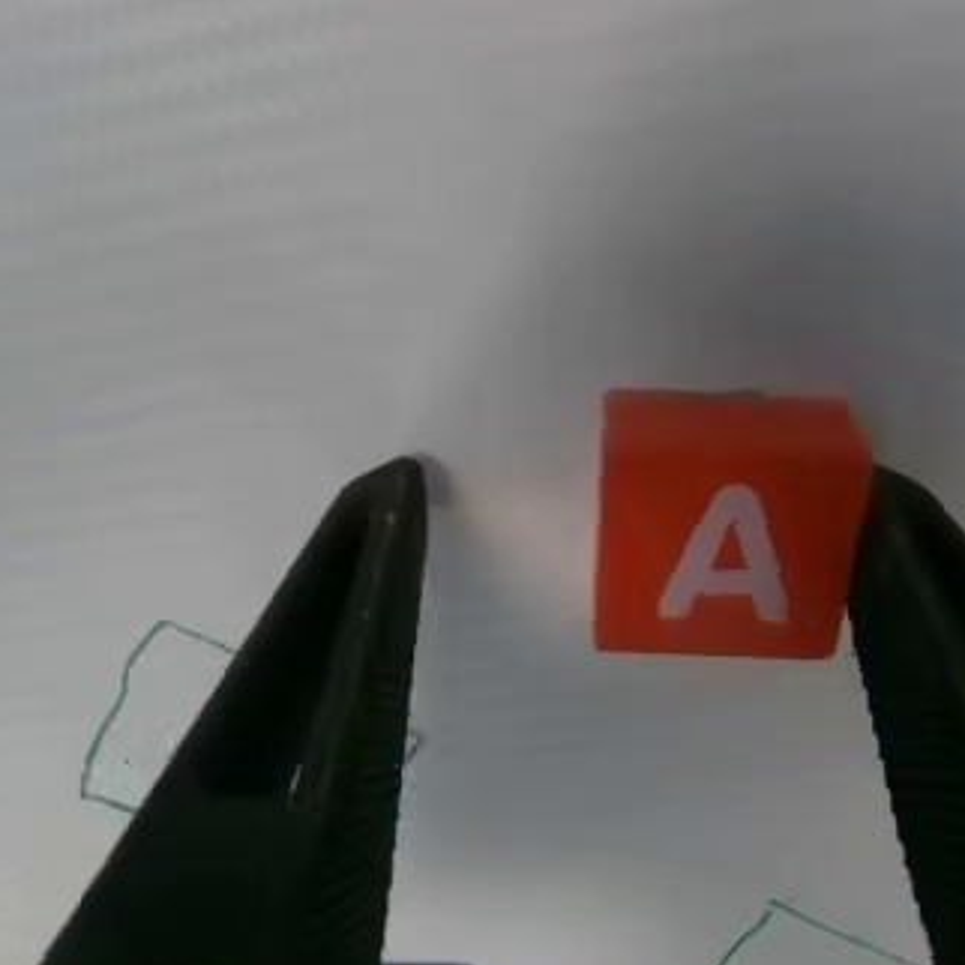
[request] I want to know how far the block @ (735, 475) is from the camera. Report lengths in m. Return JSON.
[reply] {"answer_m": 0.104}
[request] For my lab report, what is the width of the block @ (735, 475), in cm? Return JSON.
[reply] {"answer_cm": 2.8}
